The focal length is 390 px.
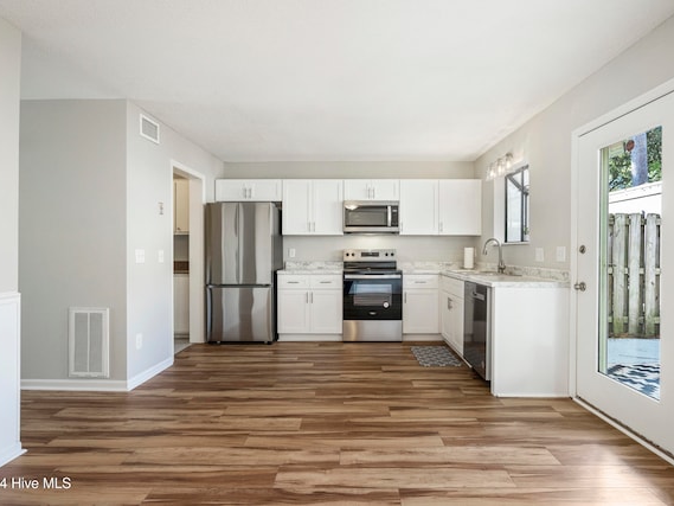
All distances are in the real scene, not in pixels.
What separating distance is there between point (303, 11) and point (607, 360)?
2885 mm

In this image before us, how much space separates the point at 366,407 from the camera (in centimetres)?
288

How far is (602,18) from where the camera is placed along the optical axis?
2.07m

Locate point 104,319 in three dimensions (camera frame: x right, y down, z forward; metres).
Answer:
(-1.89, 0.54, 3.23)

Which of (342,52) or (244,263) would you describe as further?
(244,263)

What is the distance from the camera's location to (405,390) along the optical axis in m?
3.22

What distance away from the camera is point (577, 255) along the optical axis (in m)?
2.92

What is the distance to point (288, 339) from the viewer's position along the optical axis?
5113mm

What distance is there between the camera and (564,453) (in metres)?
2.19

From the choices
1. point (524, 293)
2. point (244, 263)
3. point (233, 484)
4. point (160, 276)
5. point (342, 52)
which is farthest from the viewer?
point (244, 263)

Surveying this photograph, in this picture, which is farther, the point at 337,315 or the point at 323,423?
the point at 337,315

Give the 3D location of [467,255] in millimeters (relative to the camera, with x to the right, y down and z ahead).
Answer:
(1752, 31, 5244)

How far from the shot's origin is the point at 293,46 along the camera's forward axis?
2399 millimetres

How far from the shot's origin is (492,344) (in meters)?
3.11

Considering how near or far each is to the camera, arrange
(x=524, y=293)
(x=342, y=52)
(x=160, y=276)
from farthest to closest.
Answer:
(x=160, y=276), (x=524, y=293), (x=342, y=52)

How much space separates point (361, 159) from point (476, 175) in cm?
158

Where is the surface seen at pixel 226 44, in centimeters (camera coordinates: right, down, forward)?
(-66, -126, 238)

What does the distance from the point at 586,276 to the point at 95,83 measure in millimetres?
3880

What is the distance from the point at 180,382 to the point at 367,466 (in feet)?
6.86

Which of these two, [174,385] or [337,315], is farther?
[337,315]

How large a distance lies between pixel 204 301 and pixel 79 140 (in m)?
2.29

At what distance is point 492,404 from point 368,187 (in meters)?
3.12

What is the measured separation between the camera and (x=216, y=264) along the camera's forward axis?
4854 millimetres
